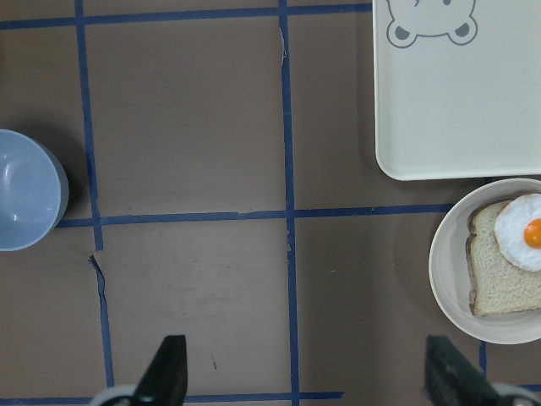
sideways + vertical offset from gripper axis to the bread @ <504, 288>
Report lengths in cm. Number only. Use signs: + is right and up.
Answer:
[+26.5, -7.5]
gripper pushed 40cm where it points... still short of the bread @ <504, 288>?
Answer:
No
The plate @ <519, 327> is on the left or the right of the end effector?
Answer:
right
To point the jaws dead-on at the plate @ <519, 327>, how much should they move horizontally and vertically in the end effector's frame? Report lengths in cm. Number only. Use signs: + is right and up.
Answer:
[+29.0, -12.7]
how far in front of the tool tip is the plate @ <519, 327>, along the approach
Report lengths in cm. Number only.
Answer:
30.5
